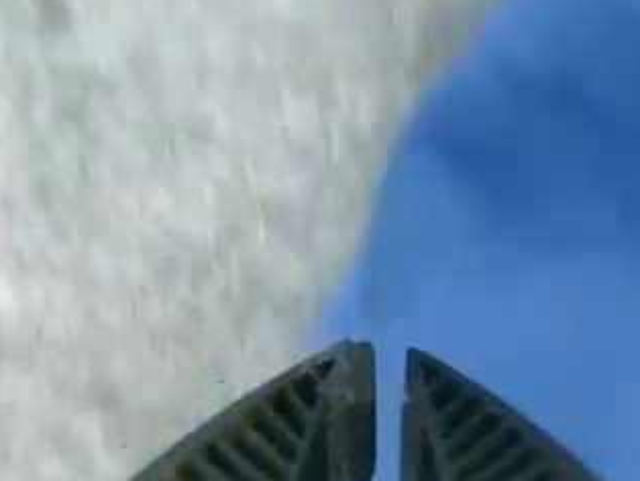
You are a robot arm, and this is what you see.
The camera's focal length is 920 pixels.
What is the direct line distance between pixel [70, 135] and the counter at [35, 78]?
1.0 centimeters
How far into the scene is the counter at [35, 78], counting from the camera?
15.4 centimeters
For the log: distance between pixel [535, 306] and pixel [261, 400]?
5.6 centimeters
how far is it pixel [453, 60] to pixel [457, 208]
2.5 centimeters
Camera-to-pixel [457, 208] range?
15.4 centimeters
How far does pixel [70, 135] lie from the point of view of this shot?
15.6 centimeters
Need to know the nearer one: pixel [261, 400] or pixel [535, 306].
Pixel [261, 400]
